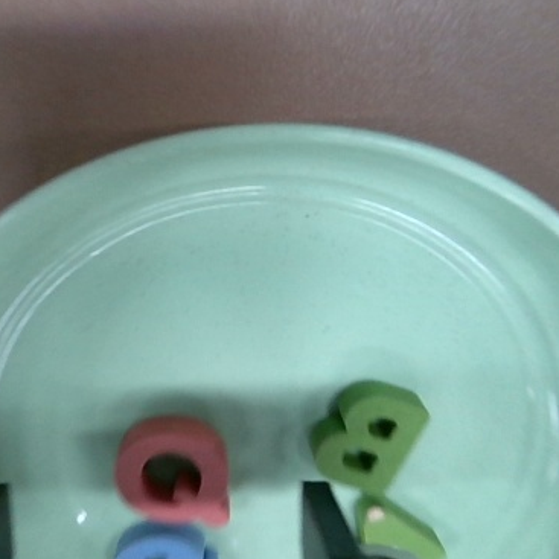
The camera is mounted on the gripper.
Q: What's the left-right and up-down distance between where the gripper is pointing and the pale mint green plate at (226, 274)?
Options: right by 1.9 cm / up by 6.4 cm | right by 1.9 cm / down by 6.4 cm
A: right by 1.9 cm / up by 6.4 cm
